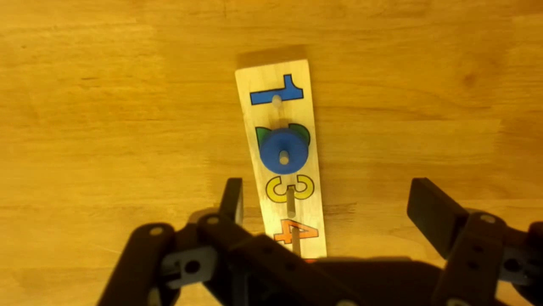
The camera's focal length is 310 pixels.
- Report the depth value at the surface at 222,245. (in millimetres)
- Roughly 100 millimetres.
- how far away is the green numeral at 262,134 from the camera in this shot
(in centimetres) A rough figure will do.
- About 25 centimetres.
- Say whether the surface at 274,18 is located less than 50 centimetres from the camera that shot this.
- yes
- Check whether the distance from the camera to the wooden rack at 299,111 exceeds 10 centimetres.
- yes
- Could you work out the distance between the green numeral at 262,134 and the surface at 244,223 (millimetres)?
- About 94 millimetres, straight-line.
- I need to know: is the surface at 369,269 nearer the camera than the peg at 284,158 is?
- yes
